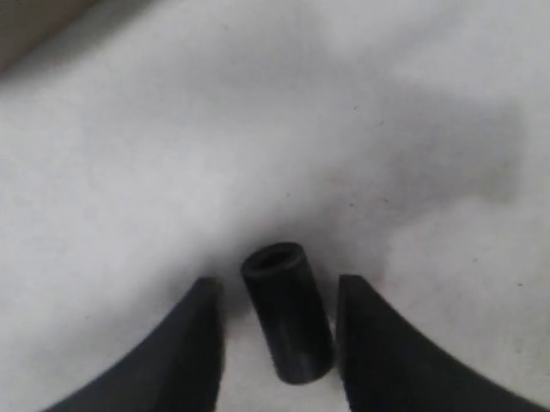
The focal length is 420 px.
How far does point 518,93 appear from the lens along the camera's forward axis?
0.394 feet

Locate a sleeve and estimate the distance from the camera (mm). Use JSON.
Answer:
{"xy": [287, 324], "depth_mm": 108}

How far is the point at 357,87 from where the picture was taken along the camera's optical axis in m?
0.112

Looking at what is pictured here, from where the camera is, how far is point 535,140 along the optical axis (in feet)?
0.406

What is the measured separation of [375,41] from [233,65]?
0.037m

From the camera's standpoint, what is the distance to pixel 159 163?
109mm

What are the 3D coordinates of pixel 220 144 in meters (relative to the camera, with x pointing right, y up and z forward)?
(-0.014, 0.011, 0.110)

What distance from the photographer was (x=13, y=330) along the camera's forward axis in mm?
114

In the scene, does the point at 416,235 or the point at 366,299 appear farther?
the point at 416,235

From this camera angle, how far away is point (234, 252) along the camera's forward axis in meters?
0.118

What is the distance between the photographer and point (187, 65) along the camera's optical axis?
105 mm

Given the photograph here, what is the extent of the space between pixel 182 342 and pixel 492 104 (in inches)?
4.01

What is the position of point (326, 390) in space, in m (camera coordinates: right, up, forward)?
(0.016, -0.063, 0.133)

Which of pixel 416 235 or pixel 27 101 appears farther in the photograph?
pixel 416 235

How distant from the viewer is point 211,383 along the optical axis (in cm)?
9.9

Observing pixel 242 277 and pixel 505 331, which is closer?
pixel 242 277

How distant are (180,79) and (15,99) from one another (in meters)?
0.039

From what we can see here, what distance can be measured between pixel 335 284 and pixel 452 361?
52mm
